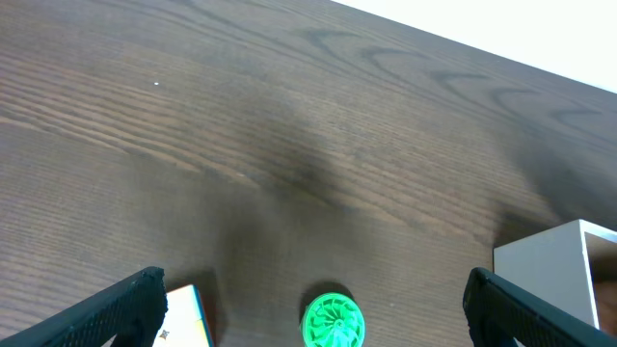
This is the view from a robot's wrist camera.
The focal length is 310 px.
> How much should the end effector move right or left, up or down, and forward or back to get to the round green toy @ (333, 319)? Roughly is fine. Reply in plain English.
To get to the round green toy @ (333, 319): 2 cm right, 15 cm down and 10 cm forward.
